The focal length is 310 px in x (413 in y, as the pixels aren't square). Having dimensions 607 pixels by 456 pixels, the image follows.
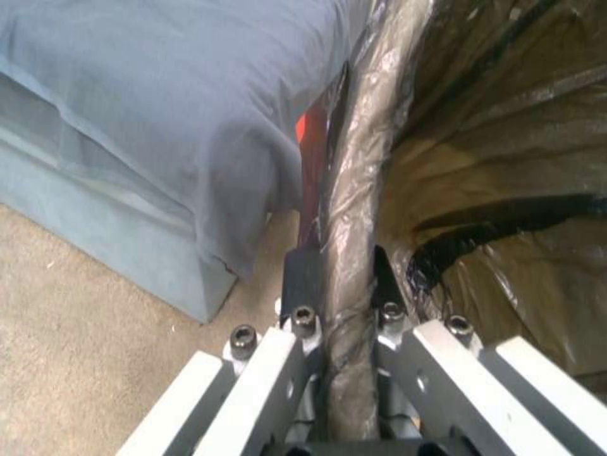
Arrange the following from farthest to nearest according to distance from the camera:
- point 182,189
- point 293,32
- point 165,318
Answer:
point 165,318 > point 293,32 > point 182,189

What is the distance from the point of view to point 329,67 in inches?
16.22

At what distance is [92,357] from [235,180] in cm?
31.6

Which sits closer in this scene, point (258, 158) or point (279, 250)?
point (258, 158)

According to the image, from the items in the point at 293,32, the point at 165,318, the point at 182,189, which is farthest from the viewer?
the point at 165,318

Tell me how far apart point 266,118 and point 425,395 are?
232 millimetres

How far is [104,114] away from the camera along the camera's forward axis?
0.799 ft

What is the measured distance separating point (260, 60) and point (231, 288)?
0.988 feet

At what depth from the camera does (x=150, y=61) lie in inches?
10.43

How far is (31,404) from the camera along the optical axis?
0.372 metres

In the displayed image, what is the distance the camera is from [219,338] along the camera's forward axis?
1.531ft

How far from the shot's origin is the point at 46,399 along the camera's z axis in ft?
1.235

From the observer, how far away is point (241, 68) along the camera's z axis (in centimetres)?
28.6

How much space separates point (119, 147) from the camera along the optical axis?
0.246 m

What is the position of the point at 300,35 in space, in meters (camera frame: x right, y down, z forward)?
(-0.003, -0.168, 0.354)

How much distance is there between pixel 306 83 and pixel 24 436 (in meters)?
0.446

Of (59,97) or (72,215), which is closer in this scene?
(59,97)

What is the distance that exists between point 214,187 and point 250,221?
5.4cm

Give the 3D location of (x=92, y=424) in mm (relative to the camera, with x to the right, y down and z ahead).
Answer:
(-255, 176, 370)

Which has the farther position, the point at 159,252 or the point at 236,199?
the point at 159,252

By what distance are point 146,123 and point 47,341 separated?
33.1 centimetres

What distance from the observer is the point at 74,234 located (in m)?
0.457

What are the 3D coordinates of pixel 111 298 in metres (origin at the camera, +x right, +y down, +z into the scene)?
(-0.285, 0.076, 0.457)
